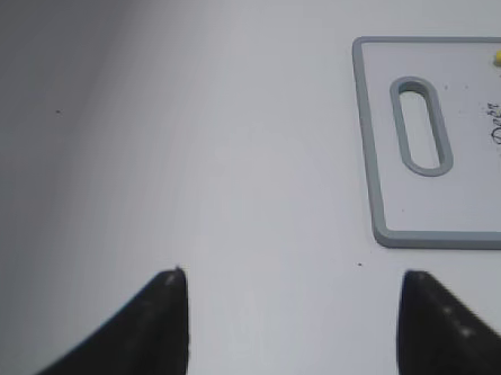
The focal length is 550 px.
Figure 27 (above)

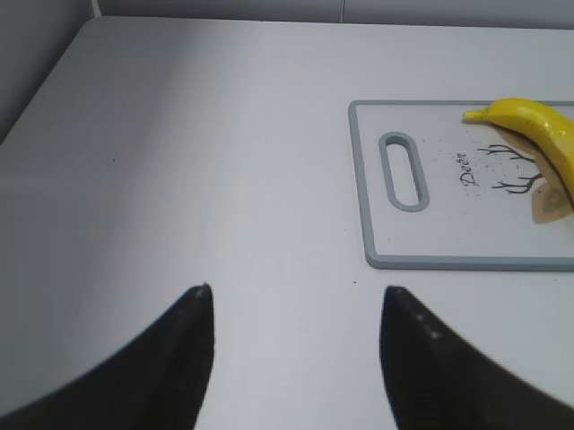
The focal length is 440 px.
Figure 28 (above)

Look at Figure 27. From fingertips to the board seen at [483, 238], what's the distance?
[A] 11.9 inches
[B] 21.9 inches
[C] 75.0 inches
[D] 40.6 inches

A

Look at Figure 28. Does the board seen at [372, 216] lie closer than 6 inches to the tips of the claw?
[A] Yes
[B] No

B

